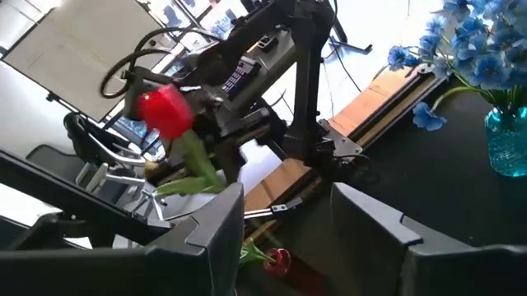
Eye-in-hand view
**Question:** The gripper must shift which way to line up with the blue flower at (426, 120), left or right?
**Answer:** Right, as far as I can tell.

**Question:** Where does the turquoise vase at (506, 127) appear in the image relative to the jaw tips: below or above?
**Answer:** The turquoise vase at (506, 127) appears above the jaw tips in the image.

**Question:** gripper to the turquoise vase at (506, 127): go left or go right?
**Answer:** Pretty sure it's right.

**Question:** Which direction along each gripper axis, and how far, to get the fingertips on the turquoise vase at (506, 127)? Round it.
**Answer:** Go 13 in to the right, 2 in down and 11 in forward.

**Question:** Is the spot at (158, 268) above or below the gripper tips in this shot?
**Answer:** The spot at (158, 268) appears below the gripper tips in the shot.

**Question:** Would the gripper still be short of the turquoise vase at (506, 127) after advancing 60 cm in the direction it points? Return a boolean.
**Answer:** False

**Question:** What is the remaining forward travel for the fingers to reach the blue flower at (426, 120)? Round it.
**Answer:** Roughly 8 in ahead of the tips.

